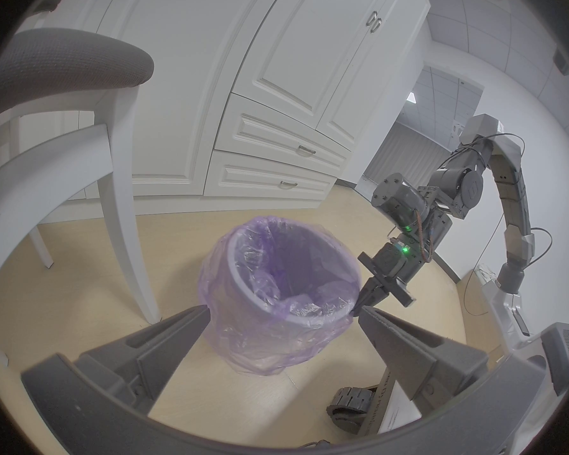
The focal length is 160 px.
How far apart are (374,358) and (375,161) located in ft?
21.734

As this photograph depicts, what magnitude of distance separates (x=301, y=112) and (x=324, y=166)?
1.131 feet

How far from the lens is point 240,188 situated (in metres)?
0.650

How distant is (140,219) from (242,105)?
50.3cm

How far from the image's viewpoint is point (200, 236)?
20.67 inches

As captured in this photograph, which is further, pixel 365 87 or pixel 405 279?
pixel 365 87

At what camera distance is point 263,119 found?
489 millimetres

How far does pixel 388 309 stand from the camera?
2.088 feet

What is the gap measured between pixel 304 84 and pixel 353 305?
0.674 meters

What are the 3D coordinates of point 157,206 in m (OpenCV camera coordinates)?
(-0.444, -0.074, 0.485)

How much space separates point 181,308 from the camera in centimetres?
32.8

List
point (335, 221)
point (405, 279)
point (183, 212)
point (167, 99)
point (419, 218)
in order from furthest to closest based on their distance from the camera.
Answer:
point (335, 221) > point (183, 212) > point (167, 99) > point (405, 279) > point (419, 218)

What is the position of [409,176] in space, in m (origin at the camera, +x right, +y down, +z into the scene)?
(4.291, -1.763, 4.700)

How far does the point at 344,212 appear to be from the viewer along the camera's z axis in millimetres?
1369

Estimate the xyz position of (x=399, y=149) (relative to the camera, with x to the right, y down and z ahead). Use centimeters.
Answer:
(416.1, -283.9, 489.4)

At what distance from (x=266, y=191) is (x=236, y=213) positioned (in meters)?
0.168

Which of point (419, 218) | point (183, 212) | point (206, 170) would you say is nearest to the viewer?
point (419, 218)

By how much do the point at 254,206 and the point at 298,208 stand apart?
327 mm

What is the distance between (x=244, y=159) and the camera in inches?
22.30

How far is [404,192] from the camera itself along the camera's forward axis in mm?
175

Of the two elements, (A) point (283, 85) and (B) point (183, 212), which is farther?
(B) point (183, 212)

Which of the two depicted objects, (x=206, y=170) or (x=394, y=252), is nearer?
(x=394, y=252)

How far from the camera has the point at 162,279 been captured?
1.165ft
